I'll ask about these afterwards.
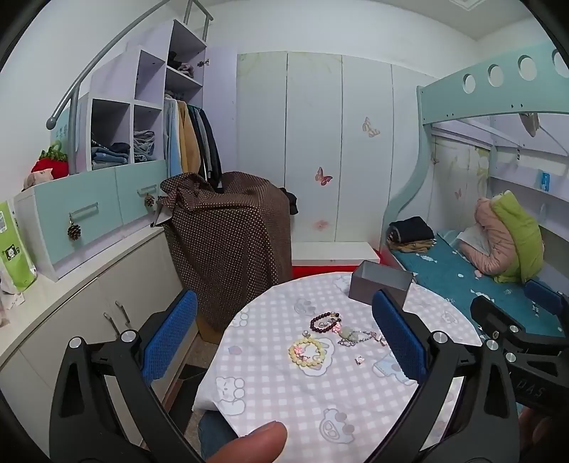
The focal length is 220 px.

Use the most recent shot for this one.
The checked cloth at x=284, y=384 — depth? Around 11.5 inches.
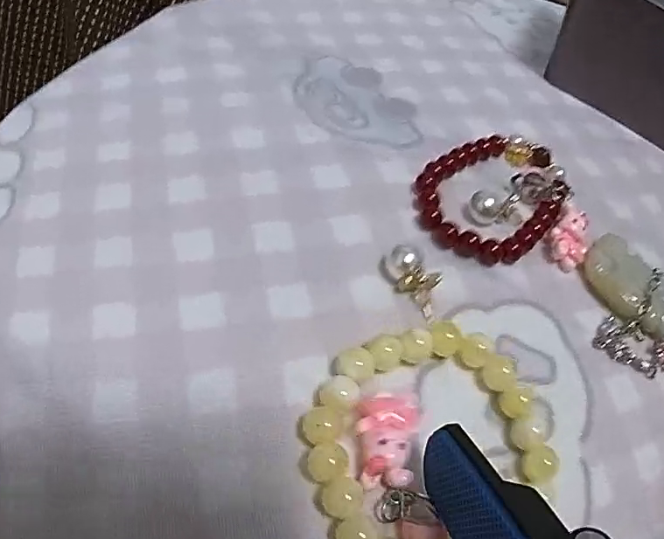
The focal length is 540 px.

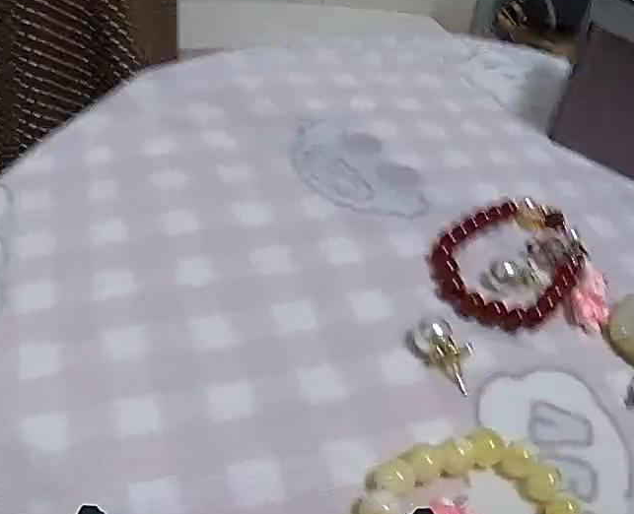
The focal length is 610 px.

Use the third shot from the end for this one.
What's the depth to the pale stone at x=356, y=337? Around 15.1 inches.
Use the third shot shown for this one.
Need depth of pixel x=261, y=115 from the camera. Around 10.2 inches.
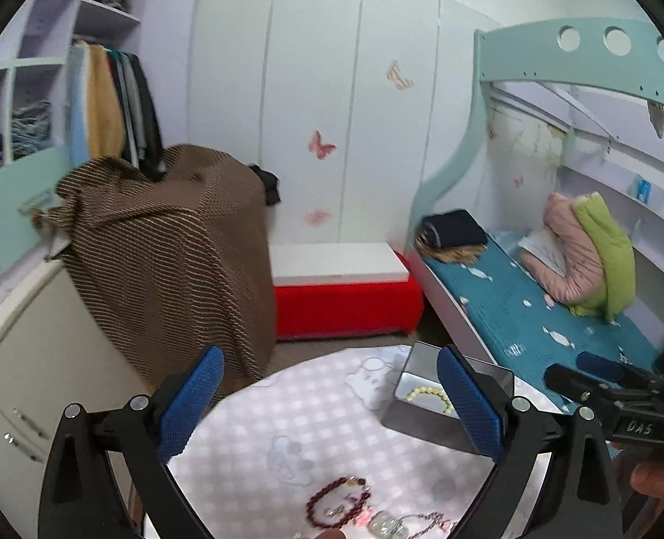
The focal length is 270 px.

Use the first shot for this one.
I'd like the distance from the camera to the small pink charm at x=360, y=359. Around 12.9 inches.
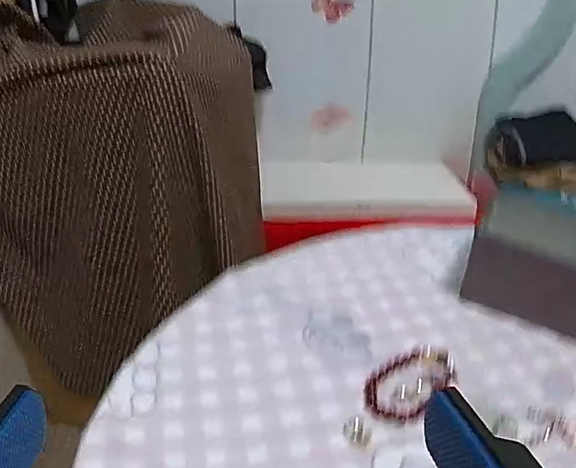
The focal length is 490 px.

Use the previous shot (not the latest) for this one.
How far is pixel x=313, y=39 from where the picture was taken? Around 34.3 inches.
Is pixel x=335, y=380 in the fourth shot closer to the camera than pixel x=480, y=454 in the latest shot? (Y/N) N.
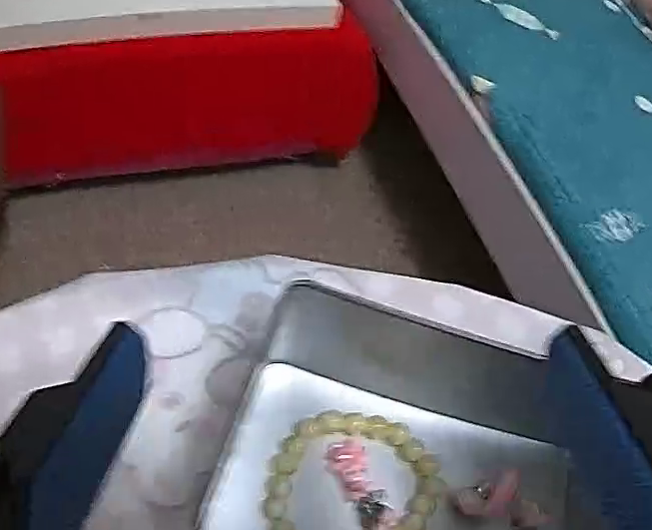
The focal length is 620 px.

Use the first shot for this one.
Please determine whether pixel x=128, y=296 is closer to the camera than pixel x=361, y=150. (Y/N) Y.
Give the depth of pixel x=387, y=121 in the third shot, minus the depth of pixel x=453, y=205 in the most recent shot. -41.1 inches.
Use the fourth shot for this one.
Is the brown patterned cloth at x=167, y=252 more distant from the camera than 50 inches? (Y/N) N.
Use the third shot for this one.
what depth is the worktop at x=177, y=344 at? Around 6.3 inches.
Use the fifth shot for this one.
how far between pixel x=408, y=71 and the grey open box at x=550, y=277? Around 47.2 inches.
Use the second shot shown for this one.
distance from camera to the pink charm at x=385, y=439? Around 5.1 inches.
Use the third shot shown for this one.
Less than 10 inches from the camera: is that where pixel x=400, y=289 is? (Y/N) Y.
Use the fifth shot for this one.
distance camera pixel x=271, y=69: Around 54.0 inches.
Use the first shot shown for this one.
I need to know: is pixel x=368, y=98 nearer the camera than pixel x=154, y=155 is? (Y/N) N.
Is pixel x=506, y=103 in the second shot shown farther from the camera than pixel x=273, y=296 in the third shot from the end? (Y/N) N.
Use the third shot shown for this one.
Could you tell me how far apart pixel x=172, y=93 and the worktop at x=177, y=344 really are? Around 5.8 inches.
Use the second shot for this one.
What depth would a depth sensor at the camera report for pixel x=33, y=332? Around 5.1 inches.
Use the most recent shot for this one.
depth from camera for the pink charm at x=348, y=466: Around 9.3 inches.
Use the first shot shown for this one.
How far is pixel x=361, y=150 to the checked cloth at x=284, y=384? Around 59.6 inches.
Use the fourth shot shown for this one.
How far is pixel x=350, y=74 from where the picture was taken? Around 38.9 inches.
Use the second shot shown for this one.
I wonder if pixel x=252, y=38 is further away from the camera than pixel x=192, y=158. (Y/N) Y.
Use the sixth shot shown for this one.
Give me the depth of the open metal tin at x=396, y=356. Around 8.9 inches.
